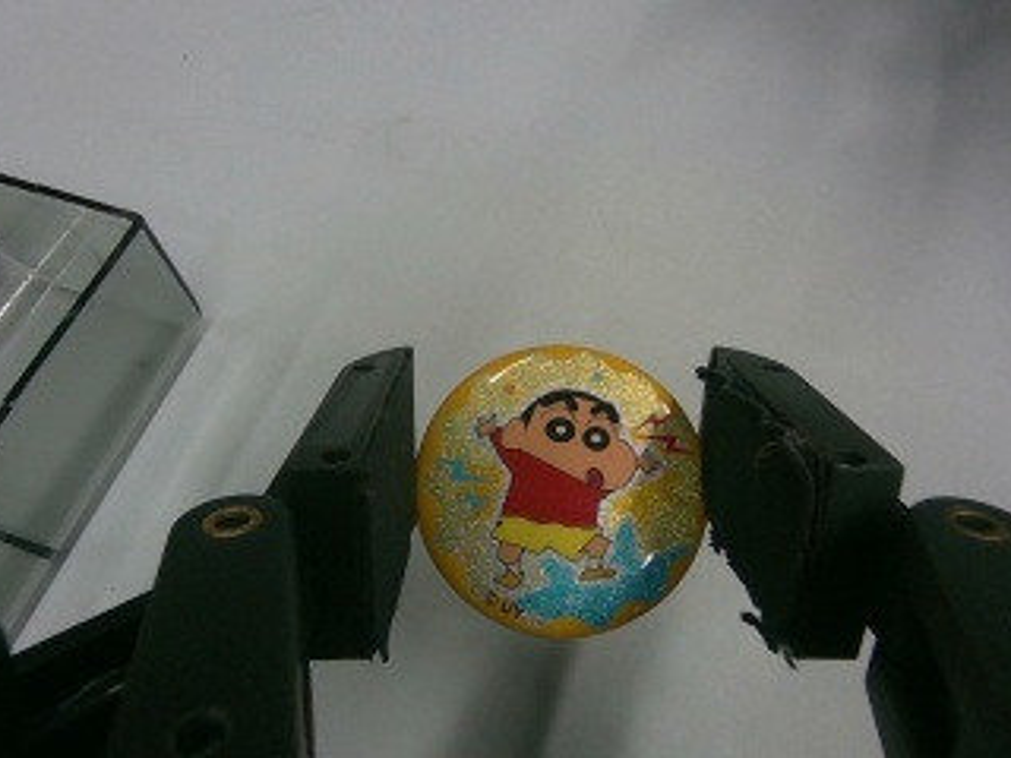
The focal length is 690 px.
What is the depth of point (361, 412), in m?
0.08
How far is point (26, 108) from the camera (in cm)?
20.8
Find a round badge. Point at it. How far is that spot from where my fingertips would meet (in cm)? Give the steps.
Where the fingertips would meet: pixel (554, 425), depth ≈ 11.4 cm
Round badge: pixel (557, 462), depth ≈ 8.9 cm
Forward = object depth − fingertip depth = 8.9 − 11.4 = -2.5 cm
Right of the fingertips ≈ -0.2 cm
Down from the fingertips ≈ 0.3 cm
Distance = √(forward² + right² + down²) = √((-2.5)² + (-0.2)² + 0.3²) = 2.5 cm
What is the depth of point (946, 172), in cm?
19.3
